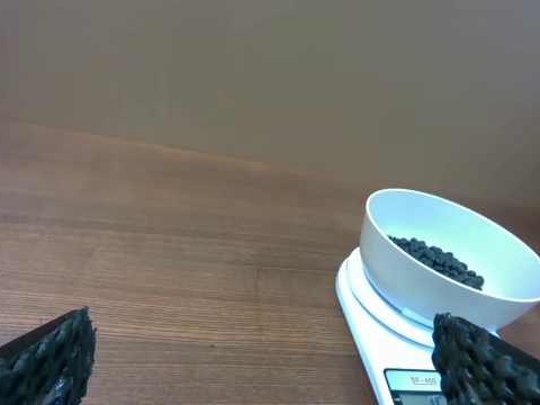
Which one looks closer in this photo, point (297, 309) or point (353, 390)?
point (353, 390)

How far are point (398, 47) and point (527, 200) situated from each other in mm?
453

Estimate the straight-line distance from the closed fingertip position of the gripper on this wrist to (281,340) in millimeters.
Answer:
234

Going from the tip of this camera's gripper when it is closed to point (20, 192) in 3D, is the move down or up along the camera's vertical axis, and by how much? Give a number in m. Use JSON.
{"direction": "up", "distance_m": 0.044}

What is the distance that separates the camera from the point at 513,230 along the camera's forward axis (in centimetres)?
64.0

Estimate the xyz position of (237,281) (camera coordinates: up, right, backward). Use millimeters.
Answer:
(-79, -32, -363)

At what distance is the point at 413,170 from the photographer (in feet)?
2.229

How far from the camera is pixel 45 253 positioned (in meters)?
0.333

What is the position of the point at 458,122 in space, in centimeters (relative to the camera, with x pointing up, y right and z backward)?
(14.2, 33.2, -63.8)

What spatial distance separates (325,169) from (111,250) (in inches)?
16.05

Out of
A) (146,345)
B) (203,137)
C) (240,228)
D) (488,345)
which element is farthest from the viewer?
(203,137)

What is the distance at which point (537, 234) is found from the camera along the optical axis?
0.646 meters

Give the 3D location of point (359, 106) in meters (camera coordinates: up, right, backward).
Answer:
(0.159, 0.148, -0.603)

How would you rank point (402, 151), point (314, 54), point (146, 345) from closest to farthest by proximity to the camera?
1. point (146, 345)
2. point (314, 54)
3. point (402, 151)

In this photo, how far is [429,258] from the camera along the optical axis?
36.0 centimetres

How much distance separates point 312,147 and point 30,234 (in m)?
0.433

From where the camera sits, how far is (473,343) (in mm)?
82

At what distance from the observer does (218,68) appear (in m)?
0.548

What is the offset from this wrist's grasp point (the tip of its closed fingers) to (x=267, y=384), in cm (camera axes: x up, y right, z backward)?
(-10.3, -0.2, -17.9)

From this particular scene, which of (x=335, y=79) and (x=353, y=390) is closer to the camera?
(x=353, y=390)

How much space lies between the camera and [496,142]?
2.191ft

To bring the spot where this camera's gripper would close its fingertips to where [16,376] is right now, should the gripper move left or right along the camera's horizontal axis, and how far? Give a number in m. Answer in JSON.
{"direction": "left", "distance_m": 0.047}

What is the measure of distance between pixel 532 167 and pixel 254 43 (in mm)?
588

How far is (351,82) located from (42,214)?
1.530 feet

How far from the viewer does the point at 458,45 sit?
1.863ft

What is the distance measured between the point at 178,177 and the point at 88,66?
209 mm

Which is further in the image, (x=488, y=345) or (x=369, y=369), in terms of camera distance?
(x=369, y=369)
